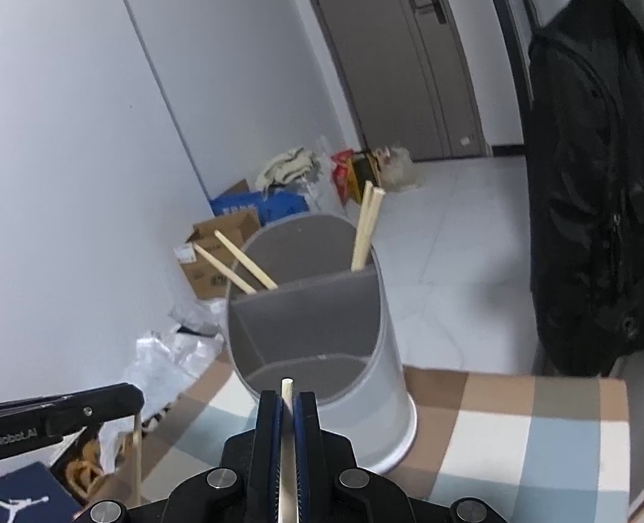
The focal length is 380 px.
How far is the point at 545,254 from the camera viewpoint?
15.16 inches

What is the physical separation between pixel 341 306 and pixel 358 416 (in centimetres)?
7.2

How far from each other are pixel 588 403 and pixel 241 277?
11.75 inches

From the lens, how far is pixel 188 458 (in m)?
0.31

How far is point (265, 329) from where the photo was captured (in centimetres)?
26.0

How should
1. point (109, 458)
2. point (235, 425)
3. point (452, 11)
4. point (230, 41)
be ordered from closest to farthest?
point (235, 425)
point (109, 458)
point (230, 41)
point (452, 11)

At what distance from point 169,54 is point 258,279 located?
54.50 inches

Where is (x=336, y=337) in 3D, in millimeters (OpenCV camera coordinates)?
(11, 53, 256)

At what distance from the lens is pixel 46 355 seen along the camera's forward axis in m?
0.81

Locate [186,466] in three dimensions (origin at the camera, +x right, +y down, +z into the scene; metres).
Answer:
(-0.125, 0.191, 0.299)

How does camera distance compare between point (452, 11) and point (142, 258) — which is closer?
point (142, 258)

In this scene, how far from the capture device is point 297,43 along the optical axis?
2.08 meters

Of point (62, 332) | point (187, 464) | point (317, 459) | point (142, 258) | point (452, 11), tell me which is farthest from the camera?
point (452, 11)

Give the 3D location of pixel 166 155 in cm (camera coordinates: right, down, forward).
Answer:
(-54.1, -39.0, 122.8)

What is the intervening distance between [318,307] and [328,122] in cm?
229.8

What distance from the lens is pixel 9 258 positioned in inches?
28.90

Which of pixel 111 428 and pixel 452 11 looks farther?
pixel 452 11

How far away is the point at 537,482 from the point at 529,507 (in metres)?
0.02

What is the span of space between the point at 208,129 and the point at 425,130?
4.930ft

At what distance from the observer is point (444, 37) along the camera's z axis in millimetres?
1923

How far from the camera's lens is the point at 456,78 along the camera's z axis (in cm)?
204.1

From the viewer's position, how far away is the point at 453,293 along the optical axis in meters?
1.12

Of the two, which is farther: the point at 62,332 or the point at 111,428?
the point at 62,332
